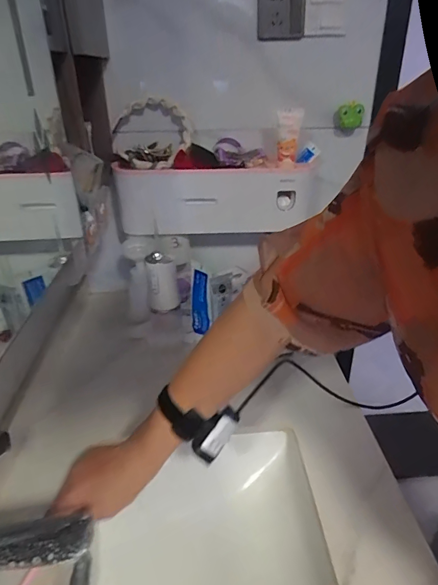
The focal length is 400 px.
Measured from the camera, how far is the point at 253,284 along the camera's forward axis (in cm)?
42.2

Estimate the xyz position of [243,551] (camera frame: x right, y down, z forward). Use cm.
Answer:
(3.4, 35.3, 55.8)

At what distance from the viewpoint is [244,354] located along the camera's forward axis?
43.9 centimetres

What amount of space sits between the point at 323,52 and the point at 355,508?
0.782m

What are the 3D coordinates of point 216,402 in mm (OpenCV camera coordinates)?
(-3, 124, 456)

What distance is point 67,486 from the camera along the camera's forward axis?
18.34 inches

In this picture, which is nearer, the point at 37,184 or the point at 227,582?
the point at 227,582

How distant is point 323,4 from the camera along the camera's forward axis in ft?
2.365

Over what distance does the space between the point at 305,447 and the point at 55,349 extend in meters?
0.464

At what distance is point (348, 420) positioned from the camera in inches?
24.67

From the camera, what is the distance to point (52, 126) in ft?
2.658

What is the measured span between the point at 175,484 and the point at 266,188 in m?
0.549

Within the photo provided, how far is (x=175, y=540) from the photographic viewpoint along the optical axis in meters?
0.557

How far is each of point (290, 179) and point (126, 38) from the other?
50.4cm

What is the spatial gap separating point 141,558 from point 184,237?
563 mm

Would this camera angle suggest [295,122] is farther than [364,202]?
Yes

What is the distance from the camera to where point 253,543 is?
1.852 ft

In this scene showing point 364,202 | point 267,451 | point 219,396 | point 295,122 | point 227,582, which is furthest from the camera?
point 295,122

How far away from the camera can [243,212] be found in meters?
0.809

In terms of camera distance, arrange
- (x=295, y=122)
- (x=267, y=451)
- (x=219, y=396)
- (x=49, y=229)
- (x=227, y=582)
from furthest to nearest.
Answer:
1. (x=49, y=229)
2. (x=295, y=122)
3. (x=267, y=451)
4. (x=227, y=582)
5. (x=219, y=396)

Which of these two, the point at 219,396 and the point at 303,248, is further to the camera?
the point at 219,396

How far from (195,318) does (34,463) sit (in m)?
0.357

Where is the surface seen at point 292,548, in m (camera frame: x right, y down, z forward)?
(0.102, 0.352, 0.559)
